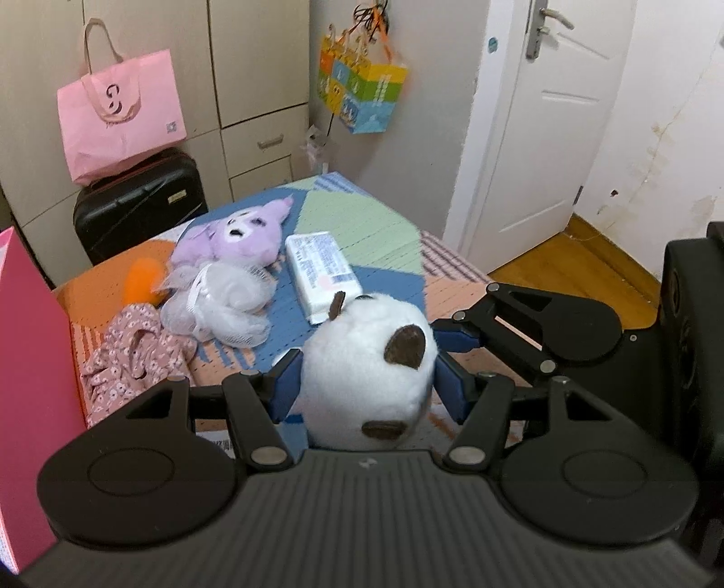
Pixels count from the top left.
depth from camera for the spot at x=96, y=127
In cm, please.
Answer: 52.9 cm
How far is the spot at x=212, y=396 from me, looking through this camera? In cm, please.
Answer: 9.3 cm
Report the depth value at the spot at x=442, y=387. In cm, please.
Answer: 12.6 cm
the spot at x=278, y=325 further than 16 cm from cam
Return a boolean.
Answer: true
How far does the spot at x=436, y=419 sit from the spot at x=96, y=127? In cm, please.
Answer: 86.1 cm
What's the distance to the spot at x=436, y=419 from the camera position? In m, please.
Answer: 0.202 m
